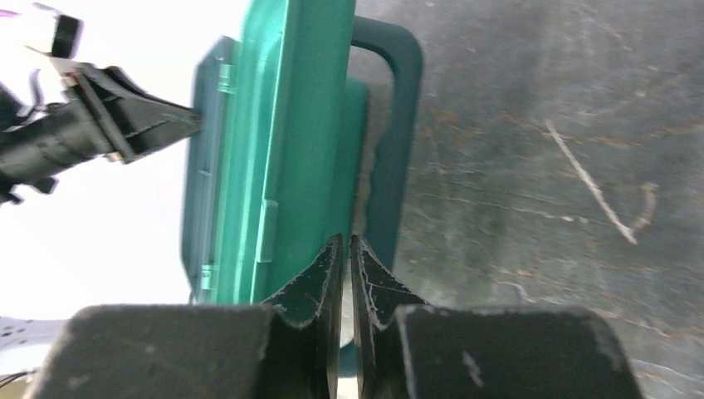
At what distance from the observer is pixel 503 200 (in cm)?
20.2

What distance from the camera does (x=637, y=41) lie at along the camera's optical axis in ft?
0.497

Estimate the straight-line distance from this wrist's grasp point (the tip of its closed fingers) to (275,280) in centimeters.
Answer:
3.7

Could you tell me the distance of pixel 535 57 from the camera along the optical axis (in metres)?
0.190

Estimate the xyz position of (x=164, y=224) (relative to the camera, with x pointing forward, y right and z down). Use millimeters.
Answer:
(852, -442, 57)

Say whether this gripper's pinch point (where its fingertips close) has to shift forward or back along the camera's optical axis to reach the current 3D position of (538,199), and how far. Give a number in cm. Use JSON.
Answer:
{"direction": "forward", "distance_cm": 3.5}

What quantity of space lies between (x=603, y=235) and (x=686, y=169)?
0.038 meters

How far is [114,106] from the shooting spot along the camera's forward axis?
357 mm

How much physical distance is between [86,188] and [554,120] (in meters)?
0.874

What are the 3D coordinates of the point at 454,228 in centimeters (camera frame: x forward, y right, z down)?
(23.1, 6.7, 1.8)

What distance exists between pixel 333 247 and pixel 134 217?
2.772 ft

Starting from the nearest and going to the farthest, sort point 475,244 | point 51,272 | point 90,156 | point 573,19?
point 573,19 → point 475,244 → point 90,156 → point 51,272

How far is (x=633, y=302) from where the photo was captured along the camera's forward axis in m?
0.147

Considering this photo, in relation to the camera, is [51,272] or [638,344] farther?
[51,272]

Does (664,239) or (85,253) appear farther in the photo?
(85,253)

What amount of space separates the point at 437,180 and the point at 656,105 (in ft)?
0.405

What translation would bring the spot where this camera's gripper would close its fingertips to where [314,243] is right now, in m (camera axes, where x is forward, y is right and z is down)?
(0.010, -0.014, 0.002)

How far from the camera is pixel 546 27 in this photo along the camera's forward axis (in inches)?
7.32

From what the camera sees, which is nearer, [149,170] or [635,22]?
[635,22]

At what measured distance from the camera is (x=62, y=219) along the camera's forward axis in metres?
0.748

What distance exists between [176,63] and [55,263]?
503 millimetres

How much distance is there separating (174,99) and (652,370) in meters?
0.861

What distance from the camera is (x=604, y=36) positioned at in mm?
162

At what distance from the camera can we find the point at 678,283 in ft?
0.444

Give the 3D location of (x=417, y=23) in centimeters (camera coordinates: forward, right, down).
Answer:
(27.5, 5.2, -13.6)

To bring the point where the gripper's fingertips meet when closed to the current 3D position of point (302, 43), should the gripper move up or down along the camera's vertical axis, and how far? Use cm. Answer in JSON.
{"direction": "up", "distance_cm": 8.1}

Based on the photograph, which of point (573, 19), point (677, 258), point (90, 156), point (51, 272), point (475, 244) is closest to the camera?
point (677, 258)
